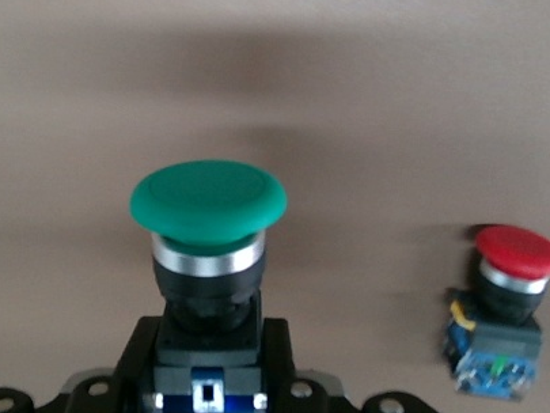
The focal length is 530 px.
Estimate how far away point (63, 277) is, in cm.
27.5
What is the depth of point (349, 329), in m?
0.275
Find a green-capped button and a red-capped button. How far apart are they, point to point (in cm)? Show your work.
Green-capped button: pixel (203, 201), depth: about 13.7 cm
Red-capped button: pixel (520, 253), depth: about 23.5 cm
Difference across the image: about 13.8 cm
Depth difference = 23.5 - 13.7 = 9.8 cm
Straight-line distance = sqrt(difference across the image^2 + depth difference^2) = sqrt(13.8^2 + 9.8^2) = 16.9 cm
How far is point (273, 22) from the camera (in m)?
0.235
